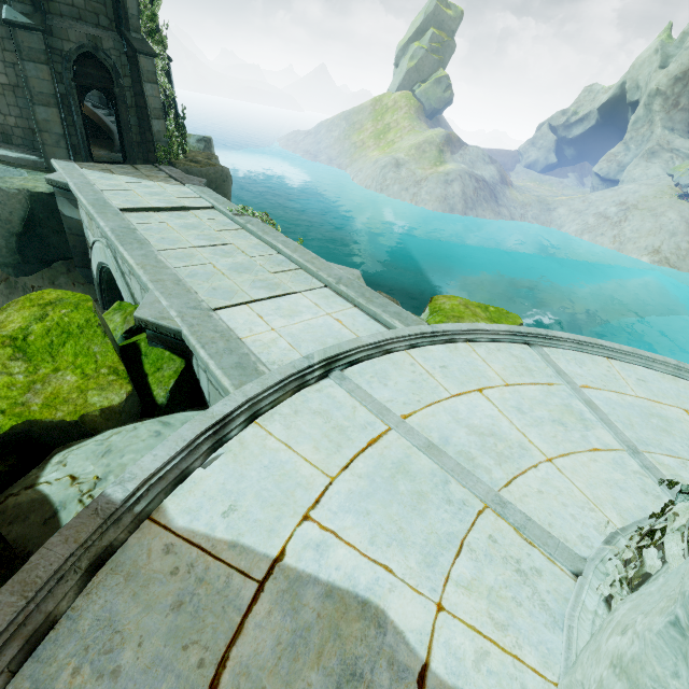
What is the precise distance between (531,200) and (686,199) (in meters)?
16.3

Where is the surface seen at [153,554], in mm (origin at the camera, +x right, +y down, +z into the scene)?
(-1663, 1832, 2998)

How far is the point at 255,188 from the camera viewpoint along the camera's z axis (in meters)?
56.5

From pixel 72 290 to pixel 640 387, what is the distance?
17271mm

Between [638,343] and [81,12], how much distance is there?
35.3m

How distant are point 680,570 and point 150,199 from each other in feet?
43.6

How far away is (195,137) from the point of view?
891 inches

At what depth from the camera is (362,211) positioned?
45062mm

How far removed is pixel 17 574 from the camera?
258 centimetres

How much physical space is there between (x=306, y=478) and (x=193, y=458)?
1.25 meters

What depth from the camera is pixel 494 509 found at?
390 cm

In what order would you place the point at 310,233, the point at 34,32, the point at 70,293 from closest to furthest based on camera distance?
the point at 70,293, the point at 34,32, the point at 310,233

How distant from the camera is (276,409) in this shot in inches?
181

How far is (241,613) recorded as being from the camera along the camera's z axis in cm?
277

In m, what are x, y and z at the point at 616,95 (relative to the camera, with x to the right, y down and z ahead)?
(44.09, -40.42, 55.88)

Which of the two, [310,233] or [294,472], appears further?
[310,233]

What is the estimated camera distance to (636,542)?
3.38m

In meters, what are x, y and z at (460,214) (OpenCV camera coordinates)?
(14.26, -15.98, 42.44)

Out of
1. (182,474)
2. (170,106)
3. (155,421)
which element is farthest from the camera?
(170,106)

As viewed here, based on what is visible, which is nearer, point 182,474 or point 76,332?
point 182,474

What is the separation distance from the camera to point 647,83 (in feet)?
161

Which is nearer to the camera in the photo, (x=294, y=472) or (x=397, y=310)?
(x=294, y=472)

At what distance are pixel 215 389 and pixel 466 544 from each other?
156 inches
